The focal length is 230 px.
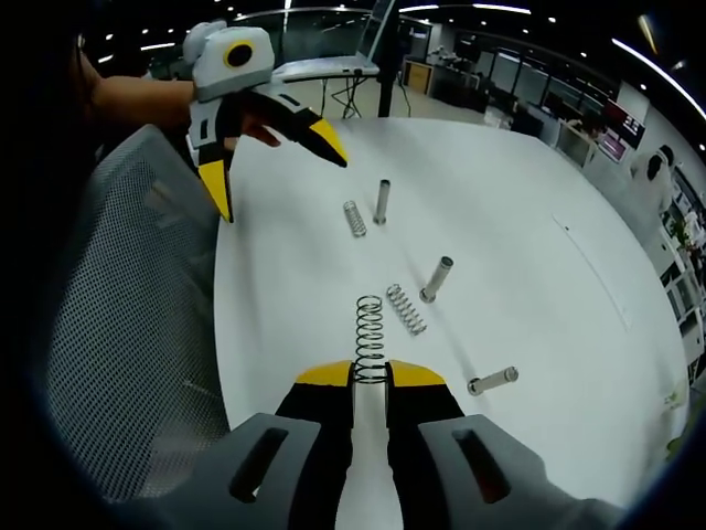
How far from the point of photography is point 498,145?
1.814 ft

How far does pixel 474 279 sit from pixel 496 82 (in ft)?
17.852

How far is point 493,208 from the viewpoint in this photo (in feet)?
1.109

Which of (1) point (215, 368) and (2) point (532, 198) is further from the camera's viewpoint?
(2) point (532, 198)

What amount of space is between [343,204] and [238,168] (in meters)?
0.231

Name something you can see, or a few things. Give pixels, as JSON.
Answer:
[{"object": "spring", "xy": [370, 329]}]

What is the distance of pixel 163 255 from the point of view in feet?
0.628

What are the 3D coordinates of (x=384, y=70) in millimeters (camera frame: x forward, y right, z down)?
(502, 63, -545)

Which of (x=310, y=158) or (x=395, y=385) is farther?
(x=310, y=158)

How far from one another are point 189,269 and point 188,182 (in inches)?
4.78

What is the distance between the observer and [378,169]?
373 millimetres

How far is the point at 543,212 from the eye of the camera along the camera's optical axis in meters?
0.358

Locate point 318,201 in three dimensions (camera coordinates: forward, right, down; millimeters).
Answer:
(310, -60, -81)

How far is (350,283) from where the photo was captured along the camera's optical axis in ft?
0.764

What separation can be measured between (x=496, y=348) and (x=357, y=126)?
1.764 ft

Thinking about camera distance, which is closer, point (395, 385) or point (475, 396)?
point (395, 385)

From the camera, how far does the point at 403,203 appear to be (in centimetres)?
31.9

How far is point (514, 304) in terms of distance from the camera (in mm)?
227
